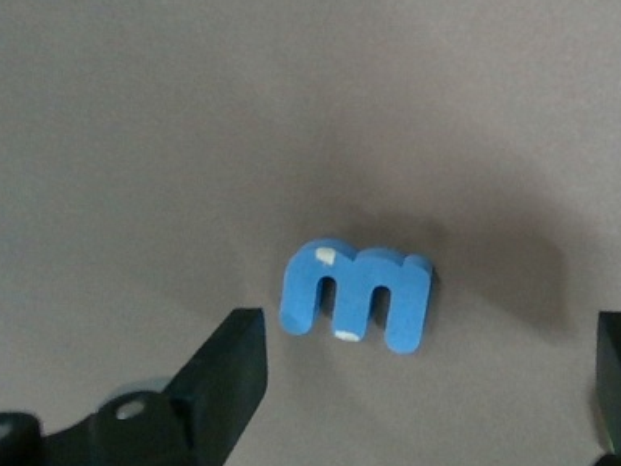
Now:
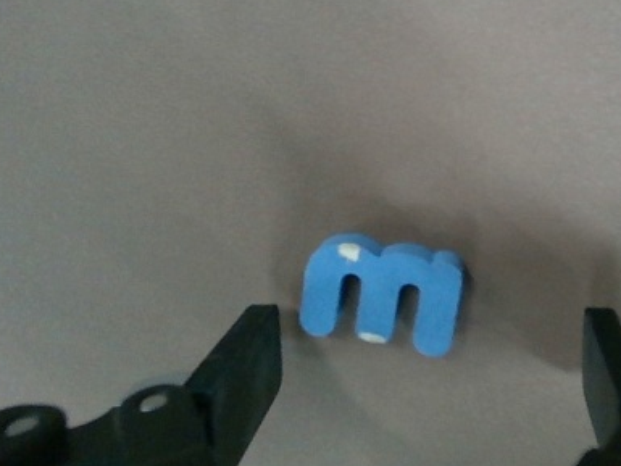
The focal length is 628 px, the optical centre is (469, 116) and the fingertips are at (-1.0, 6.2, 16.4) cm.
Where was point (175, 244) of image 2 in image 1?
[163, 249]
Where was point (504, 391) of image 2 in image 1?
[469, 385]
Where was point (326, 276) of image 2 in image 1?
[304, 279]
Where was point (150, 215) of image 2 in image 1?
[140, 222]
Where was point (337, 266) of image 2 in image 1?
[314, 270]
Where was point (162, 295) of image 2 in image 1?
[150, 298]
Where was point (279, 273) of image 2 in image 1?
[263, 276]
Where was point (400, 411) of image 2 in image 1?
[376, 405]
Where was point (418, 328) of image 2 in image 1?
[390, 327]
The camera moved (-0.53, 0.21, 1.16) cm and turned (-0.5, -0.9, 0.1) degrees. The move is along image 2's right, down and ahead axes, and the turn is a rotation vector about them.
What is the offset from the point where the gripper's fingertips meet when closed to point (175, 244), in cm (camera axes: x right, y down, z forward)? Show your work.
In image 1: (163, 249)
Lens distortion: small
Corrected for the turn = (163, 249) rotated by (0.5, 0.9, -0.1) degrees = (176, 243)
Parallax in x = 176 - 175 = 1 px, too small to triangulate
Estimated depth ≈ 15.3 cm
Right of the camera = (x - centre x) · depth / focal length = (175 - 469) · 15.3 / 628 = -7.2 cm
Down from the camera = (y - centre y) · depth / focal length = (244 - 116) · 15.3 / 628 = 3.1 cm
From the fingertips = (right, down, depth) - fingertips = (-7.2, 3.1, 15.3) - (-1.0, 6.2, 16.4) = (-6.2, -3.1, -1.1) cm
Between the fingers? no
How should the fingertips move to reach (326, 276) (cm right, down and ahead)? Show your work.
In image 1: (304, 279)
Lens distortion: small
Corrected for the turn = (304, 279) rotated by (0.5, 0.9, -0.1) degrees = (315, 273)
Parallax in x = 315 - 326 = -11 px
Pixels from centre = 315 - 469 = -154 px
Depth = (focal length · move right - pixels from centre · move ahead) / parallax = (628 · (-0.53) - (-154) · 1.16) / (-11) = (-332.84 - (-178.64)) / (-11) = -154.2 / (-11) = 14.0 cm
Right of the camera = (x - centre x) · depth / focal length = (326 - 469) · 14.0 / 628 = -3.2 cm
Down from the camera = (y - centre y) · depth / focal length = (276 - 116) · 14.0 / 628 = 3.6 cm
From the fingertips = (right, down, depth) - fingertips = (-3.2, 3.6, 14.0) - (-1.0, 6.2, 16.4) = (-2.2, -2.6, -2.4) cm
Between the fingers? no
